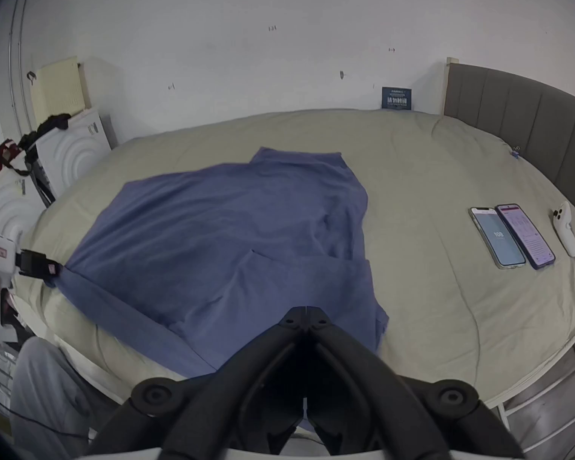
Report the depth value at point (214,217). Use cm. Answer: 34.9 centimetres
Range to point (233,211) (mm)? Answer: 354 millimetres
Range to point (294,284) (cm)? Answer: 23.9 centimetres
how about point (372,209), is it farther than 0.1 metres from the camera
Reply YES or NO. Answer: YES
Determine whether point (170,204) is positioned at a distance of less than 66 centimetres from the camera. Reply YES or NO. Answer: YES
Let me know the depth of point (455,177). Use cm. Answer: 36.9 centimetres
